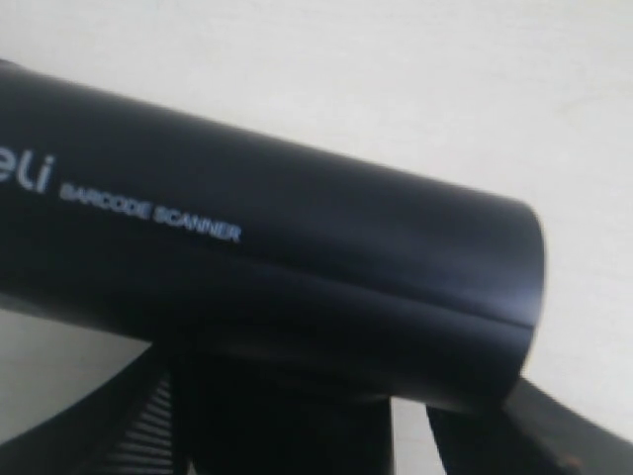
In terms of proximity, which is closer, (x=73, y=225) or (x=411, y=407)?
(x=73, y=225)

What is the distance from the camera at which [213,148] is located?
0.238 ft

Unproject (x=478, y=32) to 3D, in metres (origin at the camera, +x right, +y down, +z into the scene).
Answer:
(0.052, -0.060, 0.158)

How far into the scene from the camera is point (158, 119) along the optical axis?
0.07 m

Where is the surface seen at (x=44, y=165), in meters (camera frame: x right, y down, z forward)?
(-0.037, -0.007, 0.068)

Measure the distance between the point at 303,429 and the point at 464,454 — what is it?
0.03 meters

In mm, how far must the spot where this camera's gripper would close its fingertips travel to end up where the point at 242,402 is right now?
32

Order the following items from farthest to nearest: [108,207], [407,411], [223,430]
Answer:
1. [407,411]
2. [223,430]
3. [108,207]

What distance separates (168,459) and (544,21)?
16.2 centimetres

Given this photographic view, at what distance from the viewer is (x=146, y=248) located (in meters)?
0.07

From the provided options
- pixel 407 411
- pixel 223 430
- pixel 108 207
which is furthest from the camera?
pixel 407 411

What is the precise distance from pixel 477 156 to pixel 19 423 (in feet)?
0.51

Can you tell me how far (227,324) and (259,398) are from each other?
2.7 centimetres

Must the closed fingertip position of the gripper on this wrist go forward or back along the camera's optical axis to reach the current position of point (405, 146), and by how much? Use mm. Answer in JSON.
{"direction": "forward", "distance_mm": 32}

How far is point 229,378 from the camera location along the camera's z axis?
92 mm

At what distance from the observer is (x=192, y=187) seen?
0.07 metres

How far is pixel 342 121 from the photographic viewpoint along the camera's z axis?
15.5 cm

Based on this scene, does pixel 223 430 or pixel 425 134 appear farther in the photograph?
pixel 425 134

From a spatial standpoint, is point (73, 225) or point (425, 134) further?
point (425, 134)

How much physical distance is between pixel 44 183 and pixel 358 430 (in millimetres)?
70

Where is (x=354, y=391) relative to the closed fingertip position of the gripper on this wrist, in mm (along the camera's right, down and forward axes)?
(6, -3, -32)

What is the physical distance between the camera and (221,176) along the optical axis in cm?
7.0

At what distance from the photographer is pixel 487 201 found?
0.262 feet

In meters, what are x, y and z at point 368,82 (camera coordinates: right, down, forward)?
(0.017, -0.044, 0.156)

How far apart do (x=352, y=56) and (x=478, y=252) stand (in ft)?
0.34

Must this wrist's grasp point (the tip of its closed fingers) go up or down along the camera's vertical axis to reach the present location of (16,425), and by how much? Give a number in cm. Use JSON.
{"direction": "down", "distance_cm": 2.6}

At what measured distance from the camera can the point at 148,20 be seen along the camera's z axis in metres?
0.16
